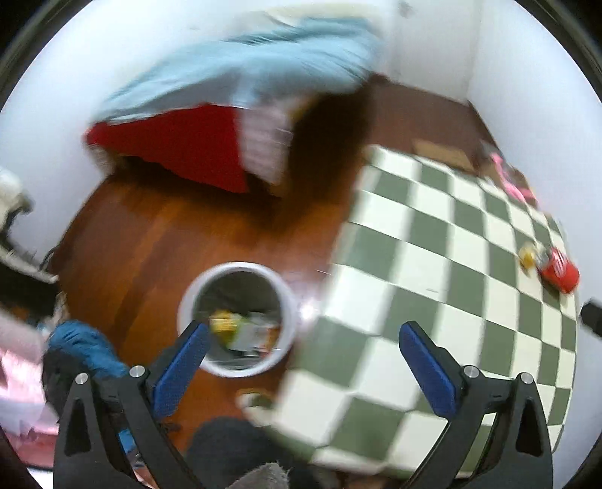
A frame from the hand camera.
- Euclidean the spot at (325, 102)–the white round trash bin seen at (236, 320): 166.3 cm.
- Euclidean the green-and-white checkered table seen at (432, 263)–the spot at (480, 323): 11.6 cm.
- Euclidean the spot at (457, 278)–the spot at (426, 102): 217.5 cm.
